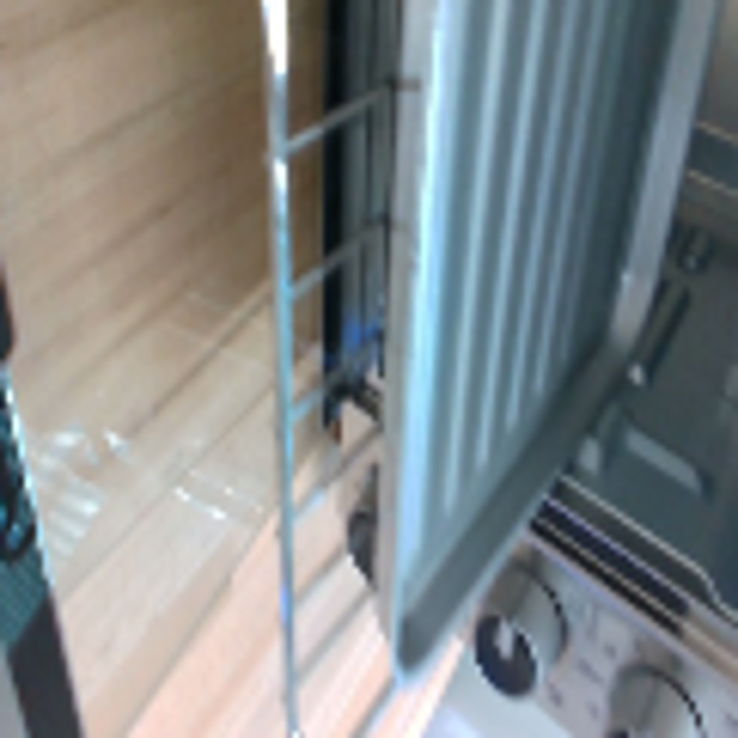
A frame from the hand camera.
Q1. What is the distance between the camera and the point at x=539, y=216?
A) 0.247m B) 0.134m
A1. A

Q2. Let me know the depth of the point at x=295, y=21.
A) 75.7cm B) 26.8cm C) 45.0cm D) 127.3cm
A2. B

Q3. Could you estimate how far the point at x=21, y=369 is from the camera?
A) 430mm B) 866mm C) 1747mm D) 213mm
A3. D

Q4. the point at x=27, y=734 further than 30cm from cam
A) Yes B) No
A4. B

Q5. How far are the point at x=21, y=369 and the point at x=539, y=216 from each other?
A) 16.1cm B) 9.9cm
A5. A

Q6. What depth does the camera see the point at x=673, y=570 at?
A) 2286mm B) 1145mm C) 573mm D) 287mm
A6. D

